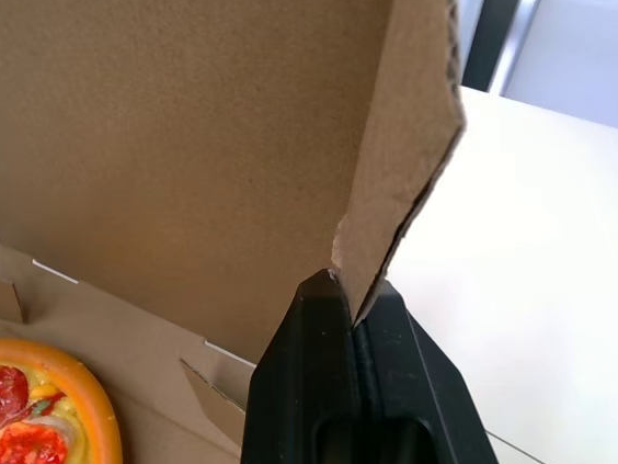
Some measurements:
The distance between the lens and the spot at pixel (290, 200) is 0.115 m.
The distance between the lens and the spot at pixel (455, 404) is 0.060 m.
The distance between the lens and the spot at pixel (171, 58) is 0.101 m.
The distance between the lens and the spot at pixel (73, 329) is 0.243 m.
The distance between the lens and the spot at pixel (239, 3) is 0.083 m.
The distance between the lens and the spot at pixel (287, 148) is 0.103 m.
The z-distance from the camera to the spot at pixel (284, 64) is 0.087 m.
